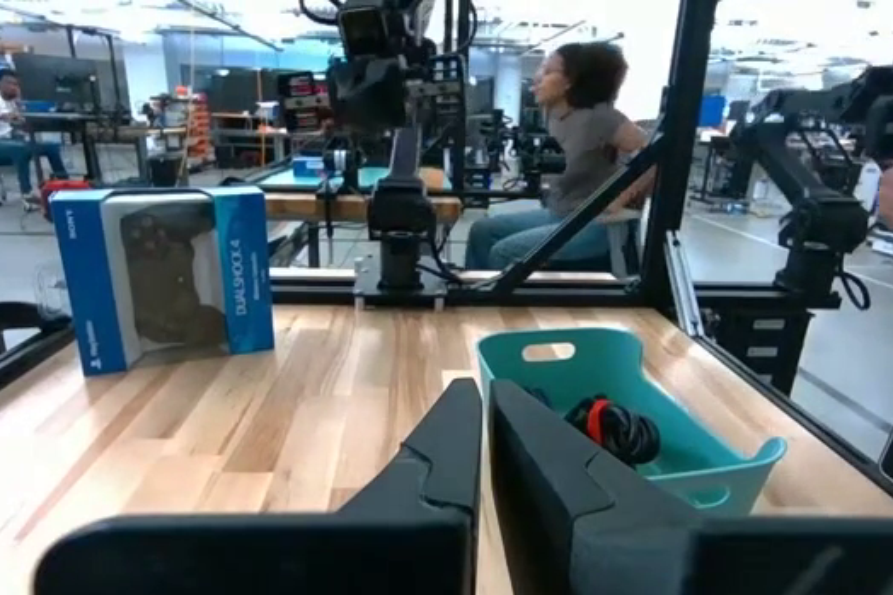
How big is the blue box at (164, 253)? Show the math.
Real size ≈ 17.0 cm
Edges: (155, 190), (180, 360)
Apparent size = √((180 − 155)² + (360 − 190)²) = 172 px
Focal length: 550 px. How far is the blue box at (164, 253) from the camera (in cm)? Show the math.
Distance = focal length × real size / apparent size = 550 × 17.0 / 172 = 54.4 cm
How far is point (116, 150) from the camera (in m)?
4.470
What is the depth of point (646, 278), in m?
0.749
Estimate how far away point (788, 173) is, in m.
0.752
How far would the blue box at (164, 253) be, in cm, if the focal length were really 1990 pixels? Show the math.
Distance = focal length × real size / apparent size = 1990 × 17.0 / 172 = 196.7 cm
